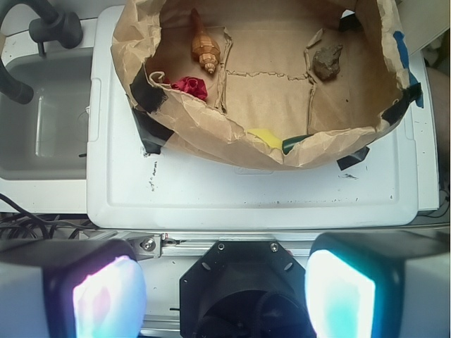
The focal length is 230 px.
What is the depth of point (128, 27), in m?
0.187
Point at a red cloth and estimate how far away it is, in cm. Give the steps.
Position in the image: (190, 86)
Opposite edges: (177, 80), (206, 91)
Apparent size = sqrt((206 - 177)^2 + (91 - 80)^2) = 31 px
True size: about 3.3 cm
Distance from the camera = focal length * true size / apparent size = 230 * 3.3 / 31 = 24.5 cm
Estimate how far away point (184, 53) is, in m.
0.285
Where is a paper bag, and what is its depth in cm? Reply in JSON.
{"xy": [211, 130], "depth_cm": 15.9}
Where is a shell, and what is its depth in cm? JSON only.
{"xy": [203, 47], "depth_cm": 25.7}
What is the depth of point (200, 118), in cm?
15.7
